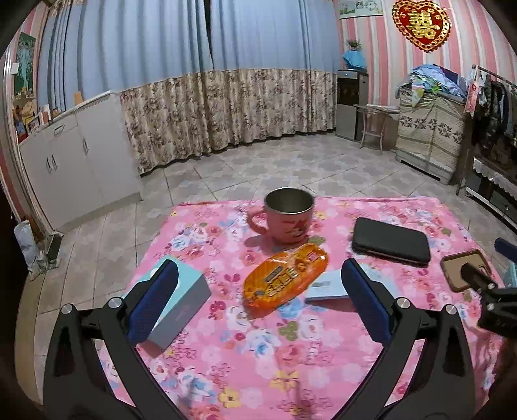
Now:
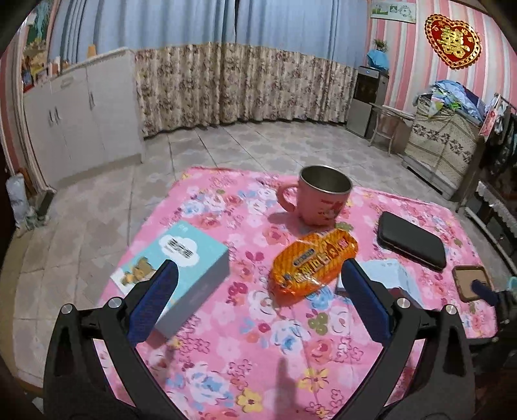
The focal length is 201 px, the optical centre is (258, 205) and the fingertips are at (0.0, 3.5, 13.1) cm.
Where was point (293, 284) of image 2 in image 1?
[263, 298]
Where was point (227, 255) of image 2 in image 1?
[204, 280]
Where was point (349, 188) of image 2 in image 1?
[311, 205]
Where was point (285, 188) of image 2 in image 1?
[254, 215]
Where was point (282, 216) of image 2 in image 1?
[257, 239]
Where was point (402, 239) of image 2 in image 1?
[377, 243]
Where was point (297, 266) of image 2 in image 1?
[268, 282]
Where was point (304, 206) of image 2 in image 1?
[273, 228]
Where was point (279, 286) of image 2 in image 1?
[248, 301]
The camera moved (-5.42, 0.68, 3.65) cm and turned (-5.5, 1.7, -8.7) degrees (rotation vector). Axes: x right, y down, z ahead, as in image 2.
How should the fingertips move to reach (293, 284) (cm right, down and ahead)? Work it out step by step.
Same point in image 1: (263, 298)
Lens distortion: too large to triangulate
Depth by eye: about 19.5 cm
Right of the camera: about 3.7 cm
Down from the camera: about 8.3 cm
From the fingertips = (right, down, depth) - fingertips = (3.7, 8.3, 19.5) - (0.0, 3.5, 13.1) = (3.7, 4.8, 6.4) cm
If I closed now, would that point be between the fingertips? no
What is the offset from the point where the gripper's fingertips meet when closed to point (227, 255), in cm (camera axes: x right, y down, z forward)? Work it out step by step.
Same point in image 1: (204, 280)
Lens distortion: too large to triangulate
Depth by eye: about 19.4 cm
Right of the camera: about -3.1 cm
Down from the camera: about 5.0 cm
From the fingertips = (right, down, depth) - fingertips = (-3.1, 5.0, 19.4) - (0.0, 3.5, 13.1) = (-3.1, 1.5, 6.3) cm
If I closed now, would that point be between the fingertips? no
